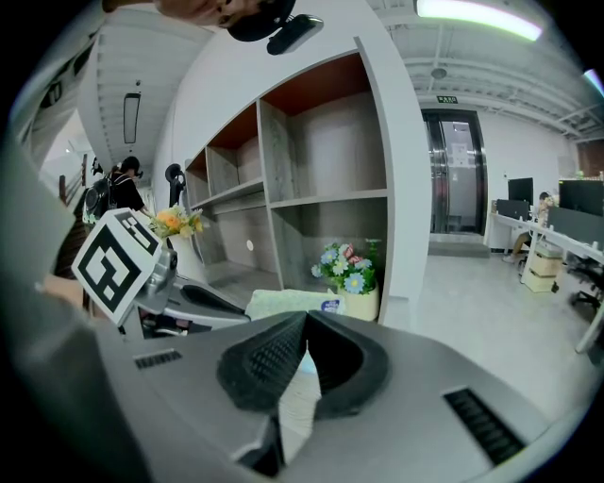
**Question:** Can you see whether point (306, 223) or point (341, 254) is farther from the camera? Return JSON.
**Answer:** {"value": "point (306, 223)"}

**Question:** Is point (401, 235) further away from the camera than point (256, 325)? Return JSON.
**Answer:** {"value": true}

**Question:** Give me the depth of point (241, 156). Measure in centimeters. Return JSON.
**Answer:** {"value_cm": 49.7}

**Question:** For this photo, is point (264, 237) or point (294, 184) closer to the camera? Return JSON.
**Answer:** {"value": "point (294, 184)"}

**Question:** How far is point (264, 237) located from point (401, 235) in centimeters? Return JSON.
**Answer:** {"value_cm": 46.3}

